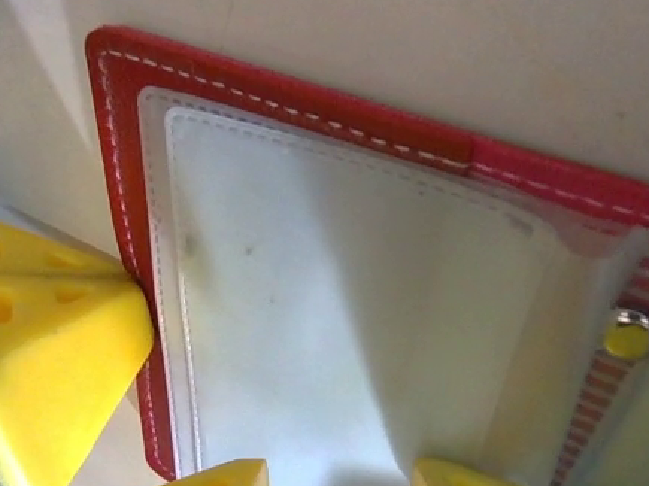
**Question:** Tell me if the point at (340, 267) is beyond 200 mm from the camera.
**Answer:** no

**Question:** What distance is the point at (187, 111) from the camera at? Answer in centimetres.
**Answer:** approximately 8.2 cm

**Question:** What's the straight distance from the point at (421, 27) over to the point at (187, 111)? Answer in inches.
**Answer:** approximately 1.4 in

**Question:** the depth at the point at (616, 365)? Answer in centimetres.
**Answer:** approximately 6.4 cm

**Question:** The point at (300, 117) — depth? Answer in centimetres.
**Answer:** approximately 7.3 cm

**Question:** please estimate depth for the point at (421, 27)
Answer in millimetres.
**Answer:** approximately 62 mm

